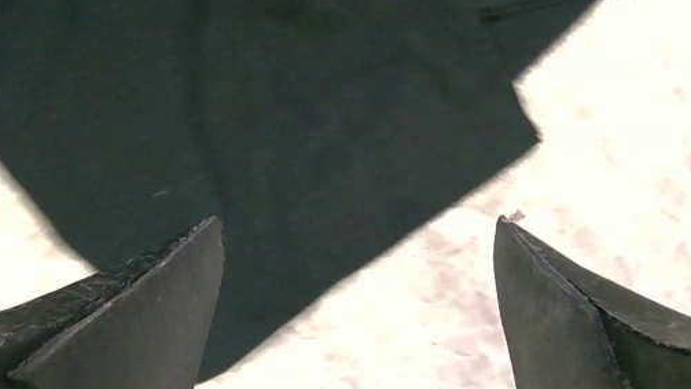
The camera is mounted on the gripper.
From the tips of the fingers, how far forward along the approach axis is the dark cloth @ [274, 37]?
0.140m

To grab the dark cloth @ [274, 37], do I steer left or right?
left

